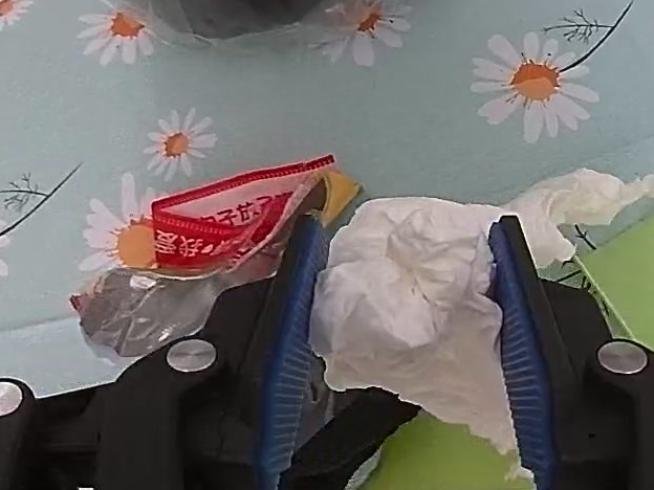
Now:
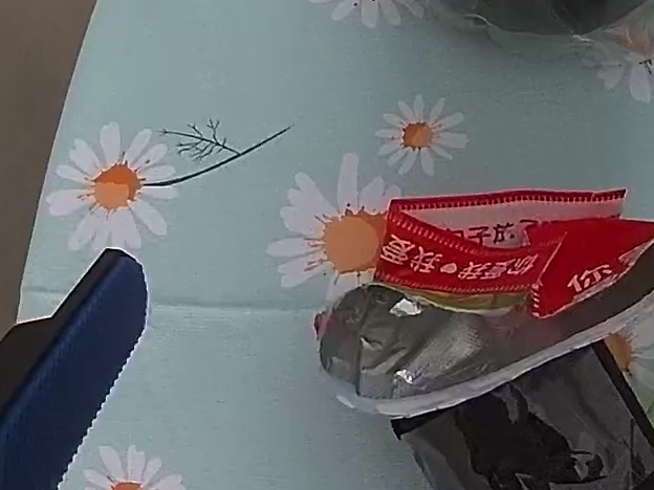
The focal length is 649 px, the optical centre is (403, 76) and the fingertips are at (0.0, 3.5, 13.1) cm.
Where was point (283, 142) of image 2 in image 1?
[78, 178]
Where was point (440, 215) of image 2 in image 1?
[191, 206]
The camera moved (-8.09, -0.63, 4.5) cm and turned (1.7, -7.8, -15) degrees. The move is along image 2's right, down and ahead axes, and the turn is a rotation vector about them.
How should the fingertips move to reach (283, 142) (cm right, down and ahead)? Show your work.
In image 1: (78, 178)
Lens distortion: too large to triangulate
Estimated depth ≈ 26.5 cm
Right of the camera = (x − centre x) × depth ÷ focal length = (283 − 403) × 26.5 ÷ 649 = -4.9 cm
Down from the camera = (y − centre y) × depth ÷ focal length = (142 − 76) × 26.5 ÷ 649 = 2.7 cm
Offset = (right, down, depth) − fingertips = (-4.9, 2.7, 26.5) − (0.0, 3.5, 13.1) = (-4.9, -0.8, 13.4) cm
Would closing now pinch that exact spot? no
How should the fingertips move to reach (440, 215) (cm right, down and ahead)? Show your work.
In image 1: (191, 206)
Lens distortion: too large to triangulate
Estimated depth ≈ 22.8 cm
Right of the camera = (x − centre x) × depth ÷ focal length = (440 − 403) × 22.8 ÷ 649 = 1.3 cm
Down from the camera = (y − centre y) × depth ÷ focal length = (215 − 76) × 22.8 ÷ 649 = 4.9 cm
Offset = (right, down, depth) − fingertips = (1.3, 4.9, 22.8) − (0.0, 3.5, 13.1) = (1.3, 1.4, 9.7) cm
Would closing now pinch that exact spot? no
